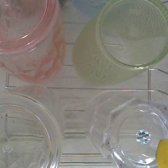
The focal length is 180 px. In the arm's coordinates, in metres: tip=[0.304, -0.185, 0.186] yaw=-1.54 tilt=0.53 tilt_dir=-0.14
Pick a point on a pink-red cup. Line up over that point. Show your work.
Pink-red cup: pixel (5, 14)
Going straight down, the gripper lands at: (55, 115)
Gap right in the image ≈ -0.034 m
Gap up in the image ≈ 0.074 m
Image right, in the arm's axes = (cos(yaw), sin(yaw)) = (cos(-1.54), sin(-1.54)) = (0.031, -1.000)
Image up, in the arm's axes = (-sin(yaw), cos(yaw)) = (1.000, 0.031)
Move = gap right · image right + gap up · image up = -0.034 · (0.031, -1.000) + 0.074 · (1.000, 0.031) = (0.073, 0.036) m
New position = tip + move = (0.304, -0.185) + (0.073, 0.036) = (0.377, -0.149) m
Distance to move = √(0.073² + 0.036²) = 0.081 m
Lined up before moving (within 0.02 m)? 0.081 ≥ 0.02, so no
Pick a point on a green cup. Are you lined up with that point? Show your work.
Green cup: pixel (127, 33)
Going straight down, the gripper lands at: (55, 115)
Gap right in the image ≈ 0.049 m
Gap up in the image ≈ 0.075 m
Image right, in the arm's axes = (cos(yaw), sin(yaw)) = (cos(-1.54), sin(-1.54)) = (0.031, -1.000)
Image up, in the arm's axes = (-sin(yaw), cos(yaw)) = (1.000, 0.031)
Move = gap right · image right + gap up · image up = 0.049 · (0.031, -1.000) + 0.075 · (1.000, 0.031) = (0.077, -0.047) m
New position = tip + move = (0.304, -0.185) + (0.077, -0.047) = (0.381, -0.232) m
Distance to move = √(0.077² + (-0.047)²) = 0.090 m
Lined up (within 0.02 m)? 0.090 ≥ 0.02, so no
